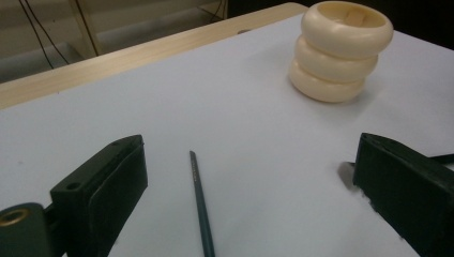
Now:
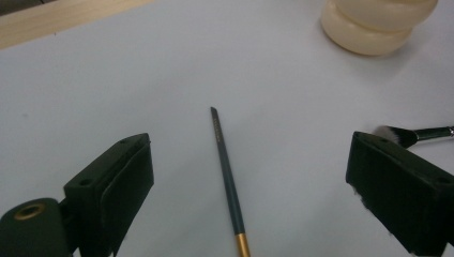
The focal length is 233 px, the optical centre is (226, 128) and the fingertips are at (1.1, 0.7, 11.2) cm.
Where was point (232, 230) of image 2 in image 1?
out of view
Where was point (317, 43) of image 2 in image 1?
[287, 94]
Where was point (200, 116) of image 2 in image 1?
[180, 159]
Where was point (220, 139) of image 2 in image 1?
[196, 179]
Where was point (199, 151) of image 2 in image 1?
[177, 192]
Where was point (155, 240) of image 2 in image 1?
out of view
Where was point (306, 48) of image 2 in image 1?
[278, 99]
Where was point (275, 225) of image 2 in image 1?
out of view
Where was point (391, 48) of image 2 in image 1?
[350, 96]
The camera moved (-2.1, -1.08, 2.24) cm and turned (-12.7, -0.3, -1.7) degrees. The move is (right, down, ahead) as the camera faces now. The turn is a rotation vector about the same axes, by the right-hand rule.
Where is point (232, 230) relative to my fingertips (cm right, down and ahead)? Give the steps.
Same point in image 1: out of view, so can't triangulate
Depth by eye ~ 16.2 cm
Right of the camera = (x - centre x) * depth / focal length = (232 - 226) * 16.2 / 233 = 0.4 cm
Down from the camera = (y - centre y) * depth / focal length = (230 - 128) * 16.2 / 233 = 7.1 cm
From the fingertips = (right, down, depth) - fingertips = (0.4, 7.1, 16.2) - (1.1, 0.7, 11.2) = (-0.7, 6.4, 5.0) cm
Between the fingers? no
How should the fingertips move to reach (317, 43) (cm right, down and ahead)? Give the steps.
Same point in image 1: (287, 94)
Lens distortion: small
With the camera's turn undone = (287, 94) rotated by (12.7, 0.3, 1.7) degrees = (294, 40)
Parallax in x = 294 - 317 = -23 px
Pixels from centre = 294 - 226 = 68 px
Depth = (focal length * move right - pixels from centre * move ahead) / parallax = (233 * (-2.1) - 68 * 2.24) / (-23) = (-489.3 - 152.32) / (-23) = -641.62 / (-23) = 27.9 cm
Right of the camera = (x - centre x) * depth / focal length = (317 - 226) * 27.9 / 233 = 10.9 cm
Down from the camera = (y - centre y) * depth / focal length = (43 - 128) * 27.9 / 233 = -10.2 cm
From the fingertips = (right, down, depth) - fingertips = (10.9, -10.2, 27.9) - (1.1, 0.7, 11.2) = (9.8, -10.9, 16.7) cm
Between the fingers? no
